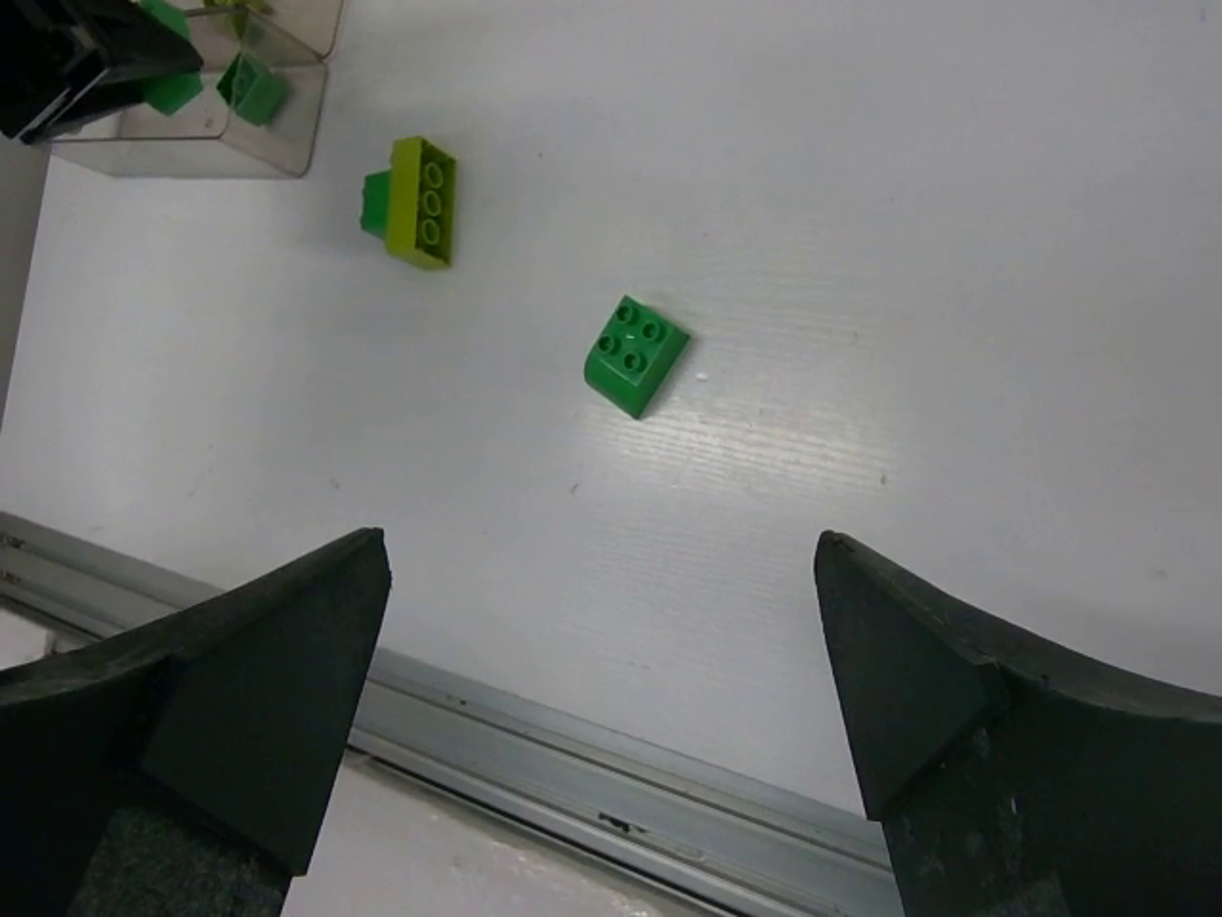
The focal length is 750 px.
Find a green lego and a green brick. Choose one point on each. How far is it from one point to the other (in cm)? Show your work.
Green lego: pixel (631, 362), depth ≈ 34.4 cm
Green brick: pixel (252, 90), depth ≈ 45.8 cm
Difference in the image plane ≈ 29.6 cm
Depth difference = 45.8 - 34.4 = 11.4 cm
Straight-line distance = √(difference in the image plane² + depth difference²) = √(29.6² + 11.4²) = 31.7 cm
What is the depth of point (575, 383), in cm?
37.5
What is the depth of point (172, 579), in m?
0.505
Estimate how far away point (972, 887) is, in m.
0.081
